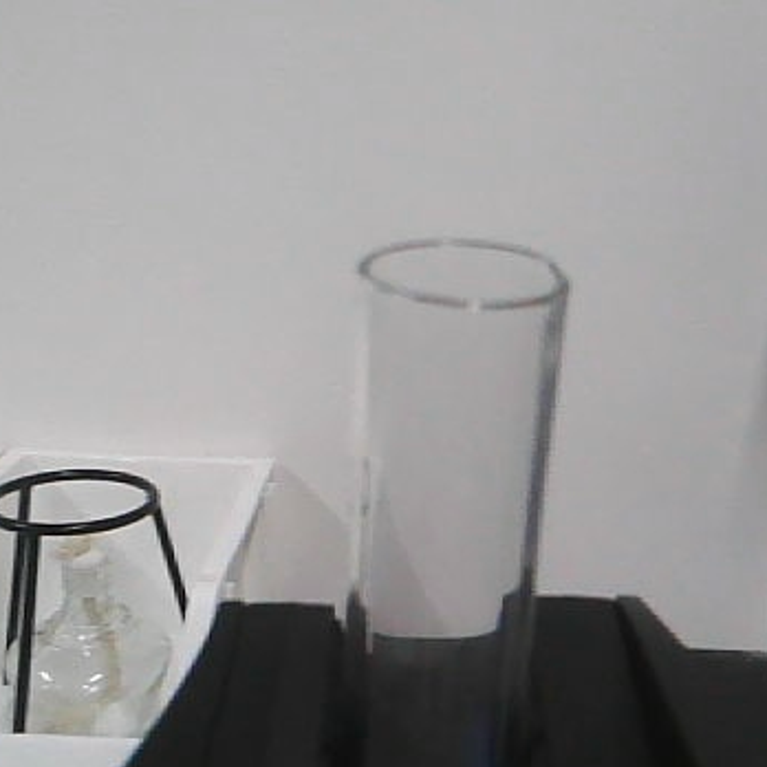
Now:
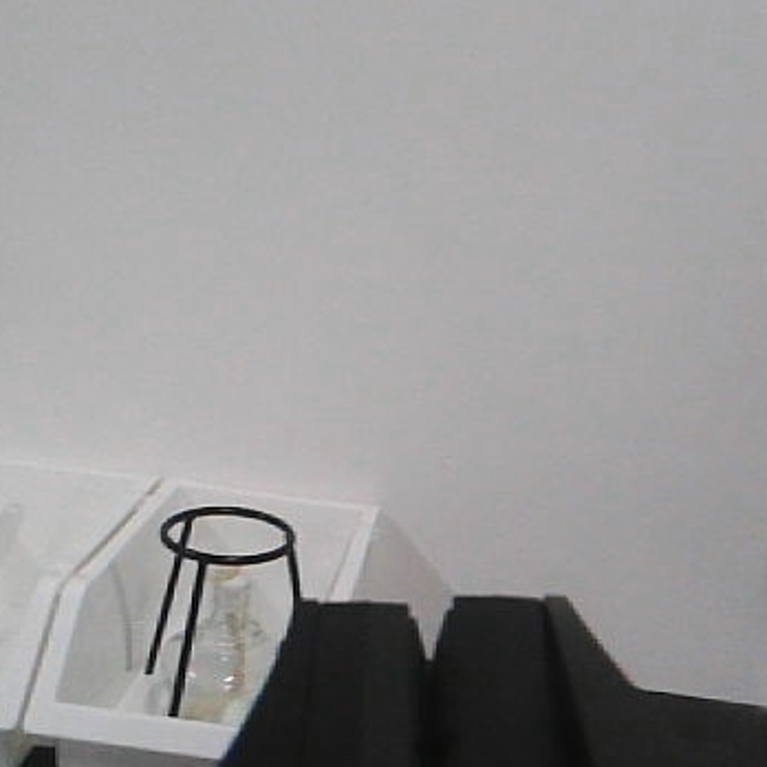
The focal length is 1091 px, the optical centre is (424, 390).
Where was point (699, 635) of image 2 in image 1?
[668, 576]
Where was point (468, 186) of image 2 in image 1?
[339, 64]
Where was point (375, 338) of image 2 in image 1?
[250, 260]
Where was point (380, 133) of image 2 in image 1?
[226, 9]
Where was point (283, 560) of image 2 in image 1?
[147, 524]
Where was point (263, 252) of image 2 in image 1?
[103, 168]
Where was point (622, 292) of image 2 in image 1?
[535, 175]
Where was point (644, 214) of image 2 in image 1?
[551, 79]
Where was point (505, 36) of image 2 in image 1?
out of view
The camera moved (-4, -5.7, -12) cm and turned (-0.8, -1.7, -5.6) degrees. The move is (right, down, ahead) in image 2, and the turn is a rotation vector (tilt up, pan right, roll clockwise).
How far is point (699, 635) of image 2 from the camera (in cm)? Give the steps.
In image 1: (668, 576)
Lens distortion: small
With the camera's turn undone = (668, 576) rotated by (0.8, 1.7, 5.6) degrees = (683, 586)
Disparity in y = 586 − 635 = -49 px
Pixels from centre = 586 − 390 = 196 px
Depth = (focal length × move down − pixels from centre × move ahead) / disparity = (1091 × (-5.7) − 196 × (-12)) / (-49) = (-6218.7 − (-2352)) / (-49) = -3866.7 / (-49) = 78.9 cm
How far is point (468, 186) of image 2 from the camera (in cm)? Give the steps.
In image 1: (339, 64)
Lens distortion: small
With the camera's turn undone = (339, 64) rotated by (0.8, 1.7, 5.6) degrees = (404, 43)
Disparity in y = 43 − 186 = -143 px
Pixels from centre = 43 − 390 = -347 px
Depth = (focal length × move down − pixels from centre × move ahead) / disparity = (1091 × (-5.7) − (-347) × (-12)) / (-143) = (-6218.7 − 4164) / (-143) = -10382.7 / (-143) = 72.6 cm
